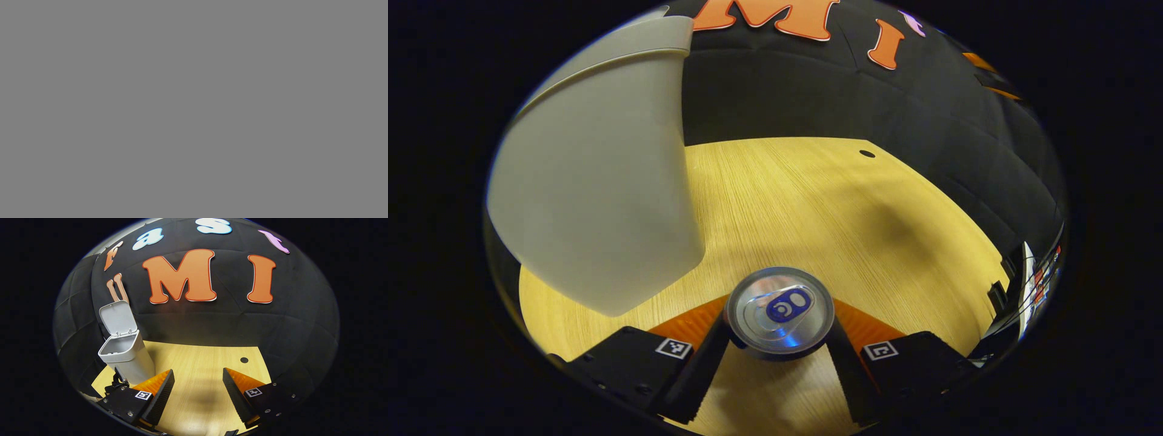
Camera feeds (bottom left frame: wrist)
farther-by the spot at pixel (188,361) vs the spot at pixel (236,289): 9 inches
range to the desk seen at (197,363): 25 inches
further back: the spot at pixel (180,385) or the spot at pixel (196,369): The spot at pixel (196,369)
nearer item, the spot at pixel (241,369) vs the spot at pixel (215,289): The spot at pixel (215,289)
